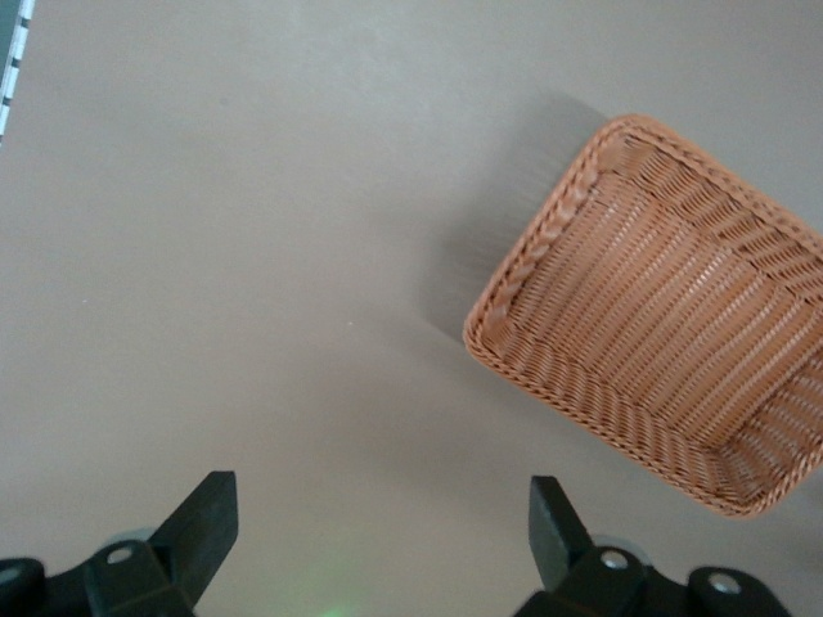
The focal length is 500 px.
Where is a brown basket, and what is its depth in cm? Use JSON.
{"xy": [652, 305], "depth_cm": 48.4}
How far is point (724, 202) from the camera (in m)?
0.41
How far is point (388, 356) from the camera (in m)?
0.54
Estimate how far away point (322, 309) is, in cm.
52.9
